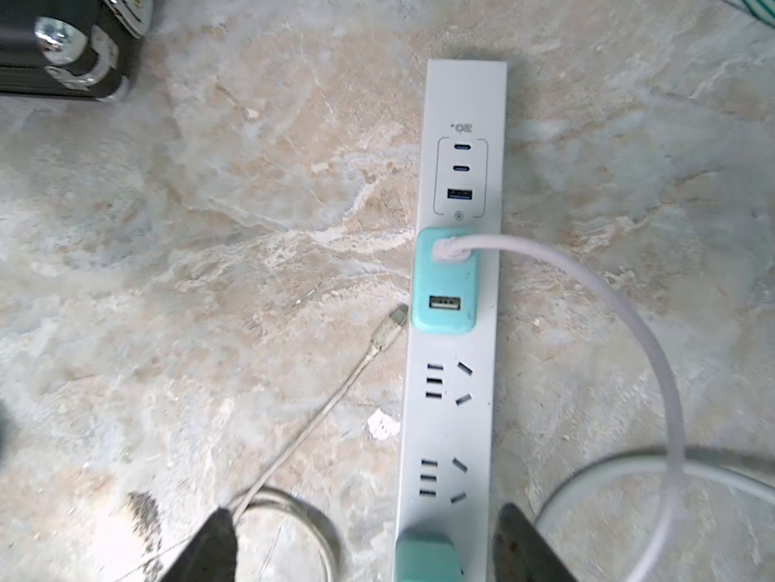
Looking down the gripper's axis, the fingertips are behind the power strip at 465,96 by 7.9 in.
Measured left/right from the fingertips, the power strip at 465,96 sits 2.3 in to the right.
The up/down move of the end effector in its own frame that lines it up with the power strip at 465,96 is 2.0 in up.
